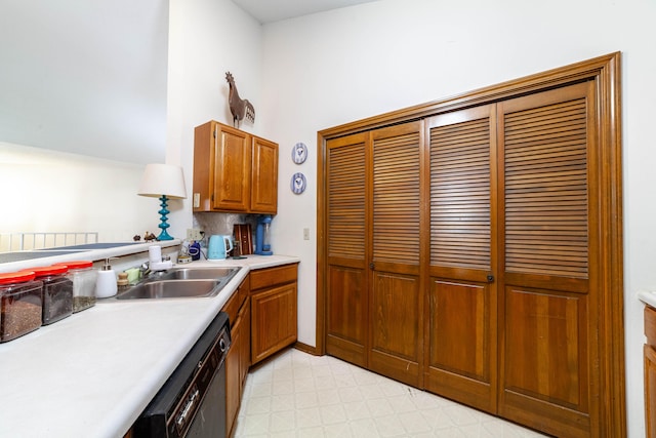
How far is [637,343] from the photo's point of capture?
125 cm

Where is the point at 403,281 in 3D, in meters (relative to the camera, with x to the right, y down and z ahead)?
(0.56, 0.47, 1.94)

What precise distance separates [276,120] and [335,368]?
239 cm

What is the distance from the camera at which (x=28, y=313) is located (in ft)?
2.54

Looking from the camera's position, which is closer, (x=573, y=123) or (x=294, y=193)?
(x=573, y=123)

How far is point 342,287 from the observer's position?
2.25 m

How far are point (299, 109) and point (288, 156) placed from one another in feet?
1.53

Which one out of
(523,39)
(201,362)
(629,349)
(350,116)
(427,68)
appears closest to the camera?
(201,362)

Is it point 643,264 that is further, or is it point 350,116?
point 350,116

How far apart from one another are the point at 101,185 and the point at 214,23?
5.82ft

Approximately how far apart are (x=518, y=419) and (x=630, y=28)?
7.14 feet

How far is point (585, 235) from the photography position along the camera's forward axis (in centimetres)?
139

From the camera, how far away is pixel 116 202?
191 centimetres

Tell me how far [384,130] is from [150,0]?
2064 mm

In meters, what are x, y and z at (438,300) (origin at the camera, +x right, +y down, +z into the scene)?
(0.76, 0.56, 1.79)

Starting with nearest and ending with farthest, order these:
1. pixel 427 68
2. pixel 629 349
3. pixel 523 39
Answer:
1. pixel 629 349
2. pixel 523 39
3. pixel 427 68

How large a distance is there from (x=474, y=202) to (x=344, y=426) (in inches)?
61.9

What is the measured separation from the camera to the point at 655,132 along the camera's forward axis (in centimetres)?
124

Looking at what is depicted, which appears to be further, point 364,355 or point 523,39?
point 364,355

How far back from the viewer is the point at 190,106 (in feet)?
7.36

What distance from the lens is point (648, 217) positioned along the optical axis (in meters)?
1.25

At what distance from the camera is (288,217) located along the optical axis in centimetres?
257

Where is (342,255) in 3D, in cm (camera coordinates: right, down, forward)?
(13, 32, 226)
